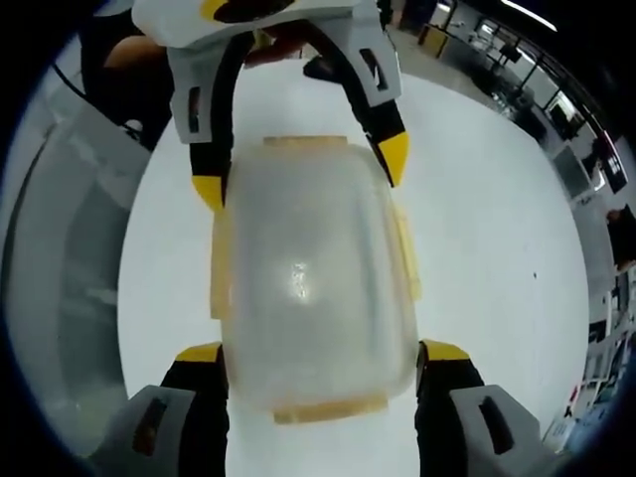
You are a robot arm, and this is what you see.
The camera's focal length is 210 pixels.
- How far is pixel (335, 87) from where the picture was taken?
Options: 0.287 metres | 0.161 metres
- 0.287 metres
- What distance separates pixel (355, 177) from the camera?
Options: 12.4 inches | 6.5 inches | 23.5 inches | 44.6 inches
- 6.5 inches
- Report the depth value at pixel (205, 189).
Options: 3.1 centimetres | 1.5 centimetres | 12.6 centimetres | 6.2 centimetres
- 12.6 centimetres
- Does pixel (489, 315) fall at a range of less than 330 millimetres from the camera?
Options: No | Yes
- Yes
